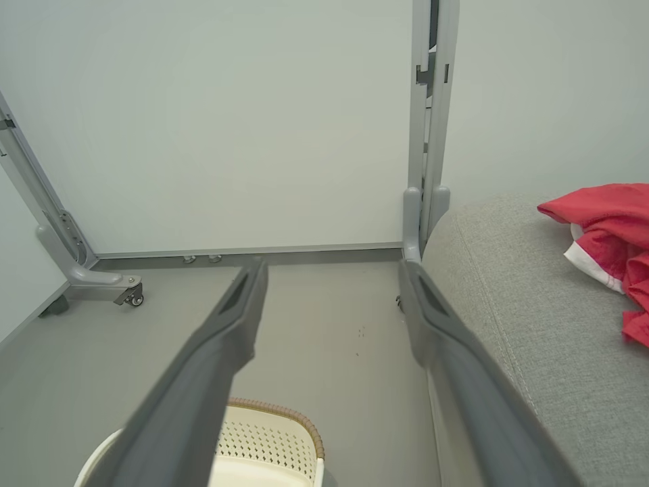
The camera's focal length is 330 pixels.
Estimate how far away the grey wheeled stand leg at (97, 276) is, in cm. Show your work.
Physical span ≈ 28.5 cm
Edge pixels: (43, 246), (142, 302)
Span in the image = sqrt((142 - 43)^2 + (302 - 246)^2) = 114 px
Distance = focal length * physical span / span in the image = 330 * 28.5 / 114 = 82.5 cm
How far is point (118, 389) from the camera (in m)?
0.708
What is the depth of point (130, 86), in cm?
73.4
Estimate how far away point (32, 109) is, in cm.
78.1
